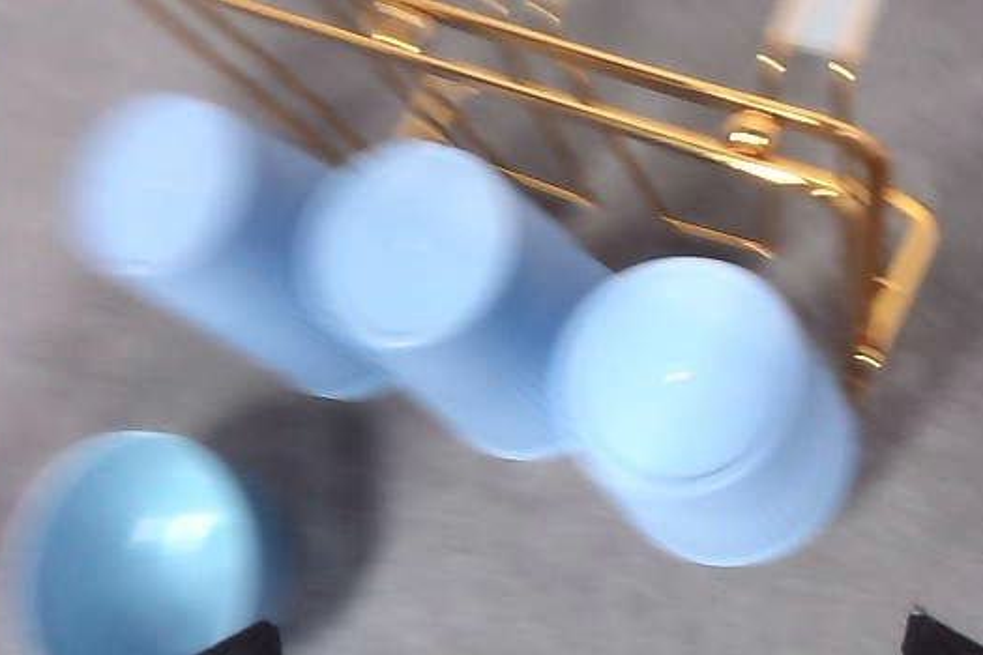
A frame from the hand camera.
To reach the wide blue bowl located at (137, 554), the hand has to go left.
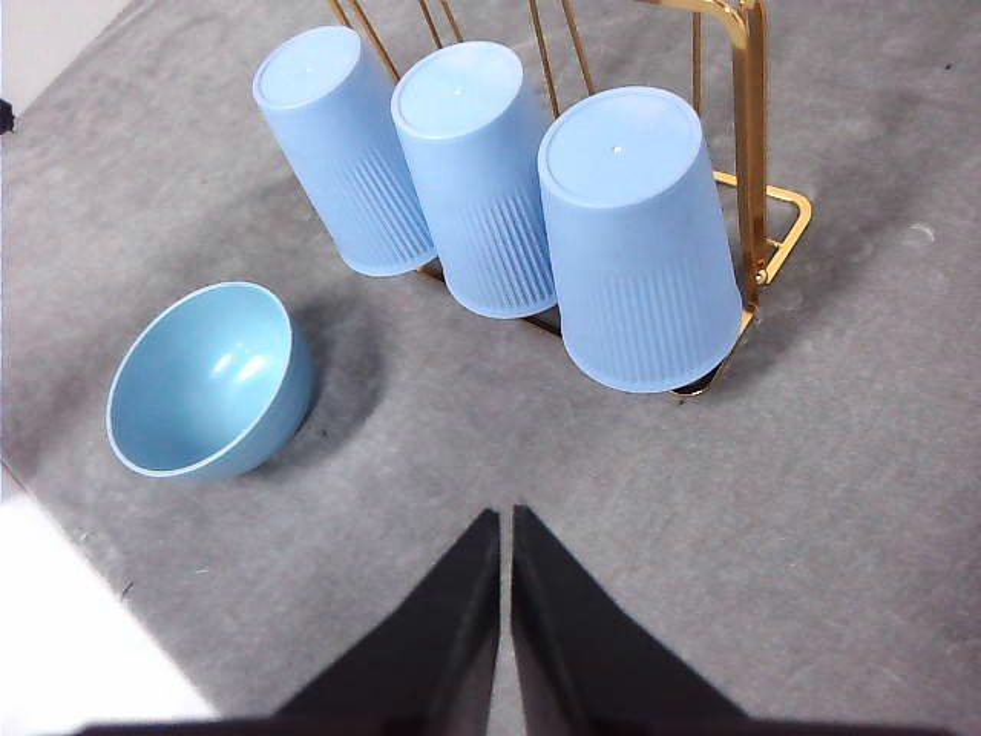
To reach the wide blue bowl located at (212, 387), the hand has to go left.
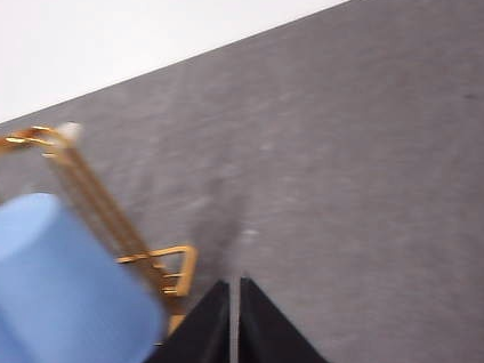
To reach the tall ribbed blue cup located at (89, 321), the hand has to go left.
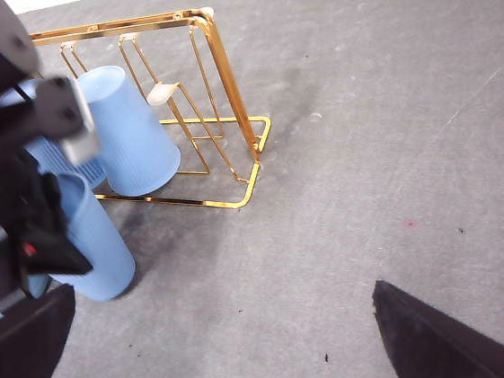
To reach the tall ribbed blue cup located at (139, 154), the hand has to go left.
